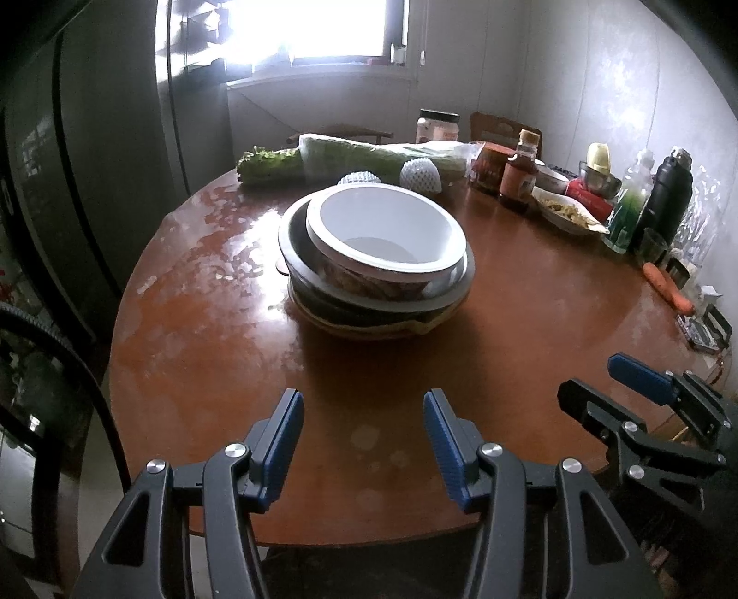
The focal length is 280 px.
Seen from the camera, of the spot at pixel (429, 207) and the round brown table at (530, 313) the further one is the round brown table at (530, 313).
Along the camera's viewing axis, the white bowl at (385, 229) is 23.1 cm out.
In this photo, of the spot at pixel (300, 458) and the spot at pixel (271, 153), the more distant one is the spot at pixel (271, 153).
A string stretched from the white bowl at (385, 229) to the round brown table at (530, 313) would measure 16.7 cm.
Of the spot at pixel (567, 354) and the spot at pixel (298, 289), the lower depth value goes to the spot at pixel (298, 289).
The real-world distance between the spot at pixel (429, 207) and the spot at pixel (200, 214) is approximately 36.4 cm.
